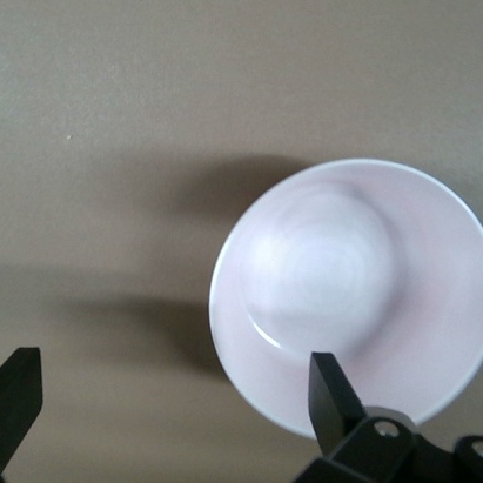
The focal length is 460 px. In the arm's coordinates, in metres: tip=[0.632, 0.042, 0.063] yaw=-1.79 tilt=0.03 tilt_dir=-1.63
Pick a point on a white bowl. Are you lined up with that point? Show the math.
White bowl: pixel (359, 260)
Where the gripper would land: (180, 319)
Gap right in the image ≈ 0.089 m
Gap up in the image ≈ 0.029 m
Image right, in the arm's axes = (cos(yaw), sin(yaw)) = (cos(-1.79), sin(-1.79)) = (-0.217, -0.976)
Image up, in the arm's axes = (-sin(yaw), cos(yaw)) = (0.976, -0.217)
Move = gap right · image right + gap up · image up = 0.089 · (-0.217, -0.976) + 0.029 · (0.976, -0.217) = (0.009, -0.093) m
New position = tip + move = (0.632, 0.042) + (0.009, -0.093) = (0.641, -0.051) m
Distance to move = √(0.009² + (-0.093)²) = 0.093 m
Lined up (within 0.02 m)? 0.093 ≥ 0.02, so no
